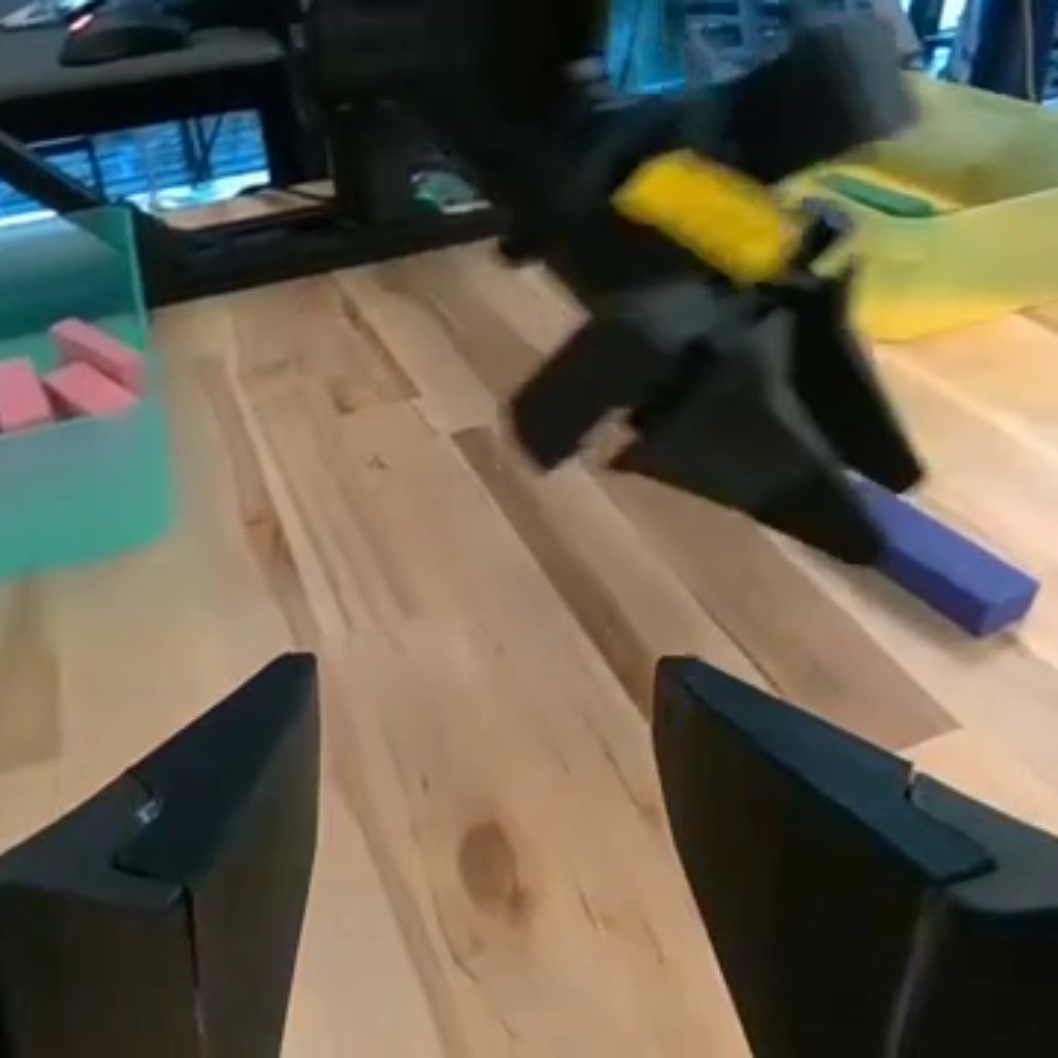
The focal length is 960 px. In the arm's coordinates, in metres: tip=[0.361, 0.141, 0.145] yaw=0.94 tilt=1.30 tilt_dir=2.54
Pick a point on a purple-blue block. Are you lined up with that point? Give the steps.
Purple-blue block: at (936, 562)
Spot straight below the gripper: below the picture
Offset right in the picture ≈ 0.152 m
Offset up in the picture ≈ 0.182 m
Picture right, in the arm's axes = (cos(yaw), sin(yaw)) = (cos(0.94), sin(0.94)) = (0.590, 0.808)
Picture up, in the arm's axes = (-sin(yaw), cos(yaw)) = (-0.808, 0.590)
Move = offset right * picture right + offset up * picture up = 0.152 * (0.590, 0.808) + 0.182 * (-0.808, 0.590) = (-0.057, 0.230) m
Goal = tip + move = (0.361, 0.141) + (-0.057, 0.230) = (0.304, 0.371) m
Distance to move = sqrt((-0.057)^2 + 0.230^2) = 0.237 m
Lined up (within 0.02 m)? 0.237 >= 0.02, so no
